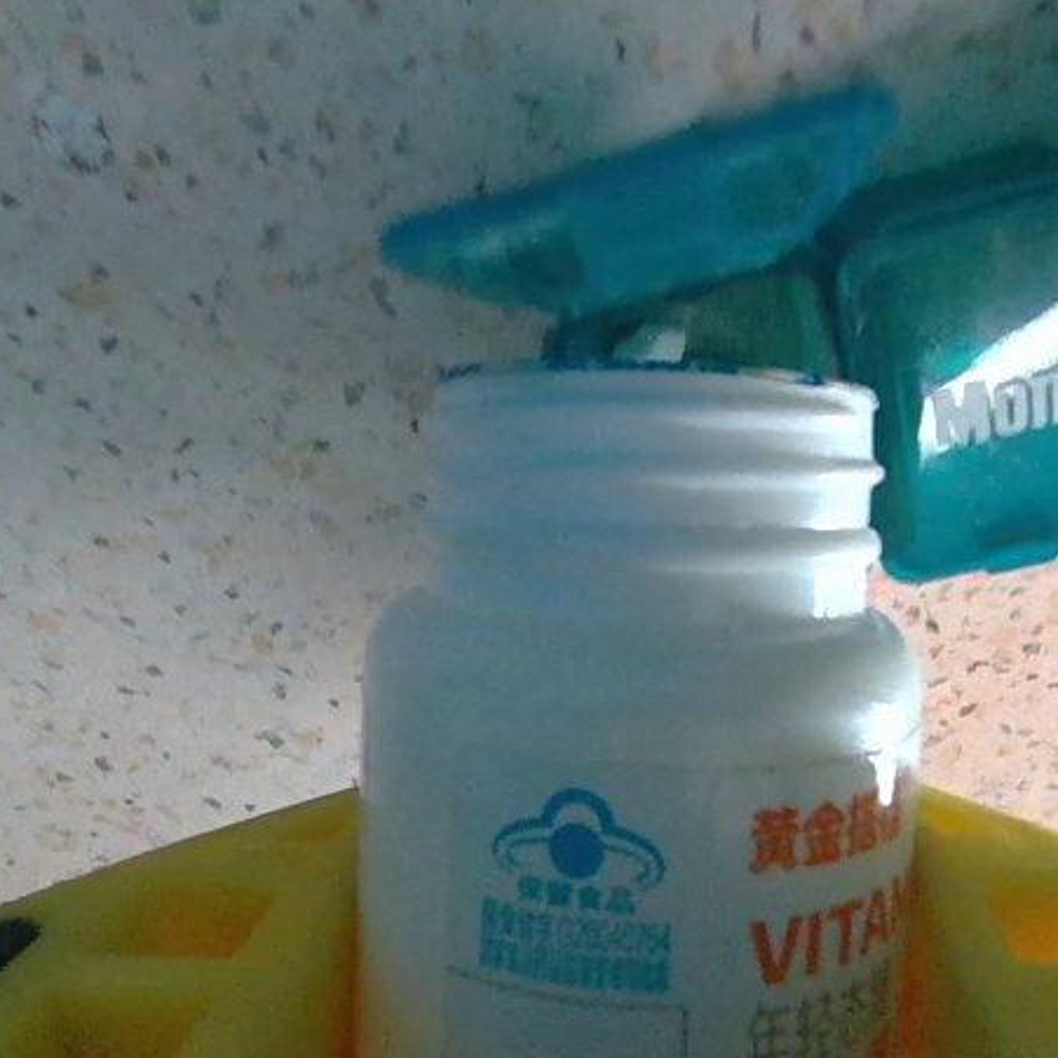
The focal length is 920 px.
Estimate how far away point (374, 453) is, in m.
0.118
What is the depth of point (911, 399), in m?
0.088
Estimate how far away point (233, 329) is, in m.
0.110
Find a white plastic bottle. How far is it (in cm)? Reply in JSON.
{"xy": [641, 700], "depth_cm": 5.3}
